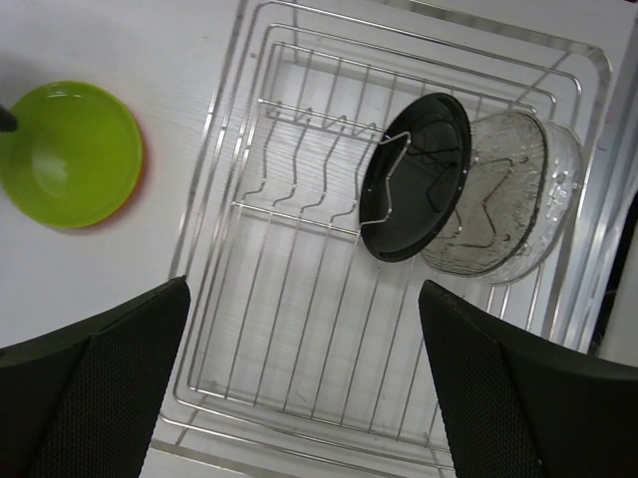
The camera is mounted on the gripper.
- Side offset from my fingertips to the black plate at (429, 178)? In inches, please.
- 3.7 in right.
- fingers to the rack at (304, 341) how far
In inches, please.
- About 11.1 in.
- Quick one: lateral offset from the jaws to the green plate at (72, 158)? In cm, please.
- 25.9 cm left.
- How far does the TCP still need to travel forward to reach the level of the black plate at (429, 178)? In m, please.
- About 0.158 m.
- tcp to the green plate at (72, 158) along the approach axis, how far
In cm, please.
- About 24.8 cm.
